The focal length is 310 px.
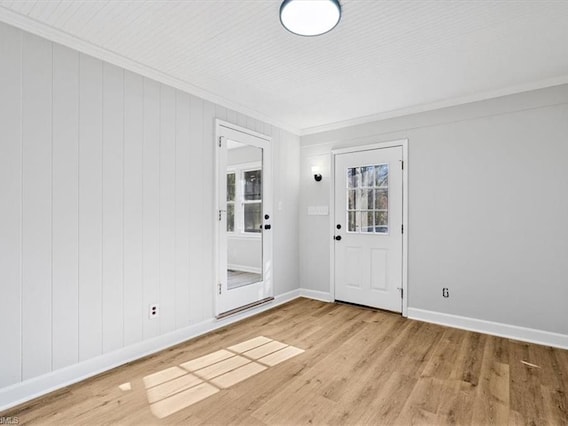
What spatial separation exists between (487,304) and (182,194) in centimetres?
336

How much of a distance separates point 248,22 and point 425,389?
2.86 meters

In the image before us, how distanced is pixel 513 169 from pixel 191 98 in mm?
3358

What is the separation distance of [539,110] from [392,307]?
264cm

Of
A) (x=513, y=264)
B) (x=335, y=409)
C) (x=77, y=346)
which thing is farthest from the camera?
(x=513, y=264)

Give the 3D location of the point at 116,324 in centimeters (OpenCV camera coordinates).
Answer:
(-138, 92, 263)

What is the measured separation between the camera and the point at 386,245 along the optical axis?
12.9 feet

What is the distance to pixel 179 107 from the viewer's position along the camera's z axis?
3112mm

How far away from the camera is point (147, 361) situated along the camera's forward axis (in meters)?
2.71

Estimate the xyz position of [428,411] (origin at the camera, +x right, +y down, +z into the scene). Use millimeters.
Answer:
(920, 1261, 1942)

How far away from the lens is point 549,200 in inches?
113

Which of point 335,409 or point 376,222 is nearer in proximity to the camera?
point 335,409

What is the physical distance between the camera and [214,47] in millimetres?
2481

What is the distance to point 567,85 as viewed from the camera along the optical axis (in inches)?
111

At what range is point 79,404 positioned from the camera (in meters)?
2.10

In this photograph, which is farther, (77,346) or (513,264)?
(513,264)

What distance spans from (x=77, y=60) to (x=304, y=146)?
3016mm

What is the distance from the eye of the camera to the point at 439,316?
11.5 ft

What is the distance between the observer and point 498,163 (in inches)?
124

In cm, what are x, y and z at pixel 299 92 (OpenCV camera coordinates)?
(17, -129, 333)

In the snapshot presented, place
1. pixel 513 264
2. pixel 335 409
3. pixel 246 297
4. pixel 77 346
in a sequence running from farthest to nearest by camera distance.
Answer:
pixel 246 297, pixel 513 264, pixel 77 346, pixel 335 409

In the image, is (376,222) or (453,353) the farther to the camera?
(376,222)

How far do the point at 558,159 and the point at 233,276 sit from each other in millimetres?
3523
